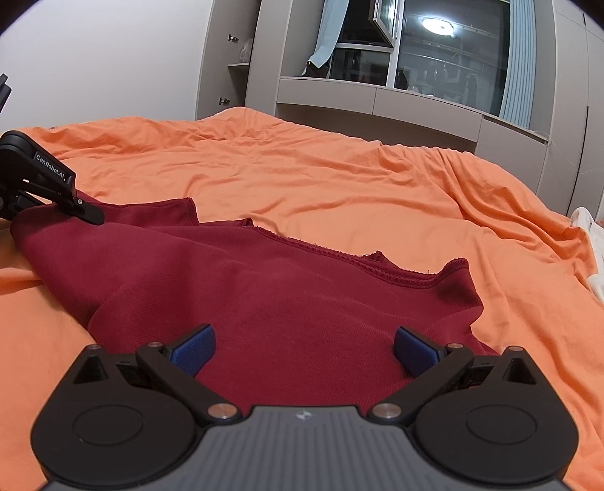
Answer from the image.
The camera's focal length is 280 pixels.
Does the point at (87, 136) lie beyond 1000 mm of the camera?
No.
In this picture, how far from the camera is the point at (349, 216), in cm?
Approximately 48.1 cm.
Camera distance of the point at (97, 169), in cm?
Approximately 53.4 cm.
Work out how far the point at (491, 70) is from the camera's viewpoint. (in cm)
Approximately 166.6 cm.
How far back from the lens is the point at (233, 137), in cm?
Approximately 113.4 cm.
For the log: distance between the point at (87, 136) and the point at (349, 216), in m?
Approximately 0.819 m.
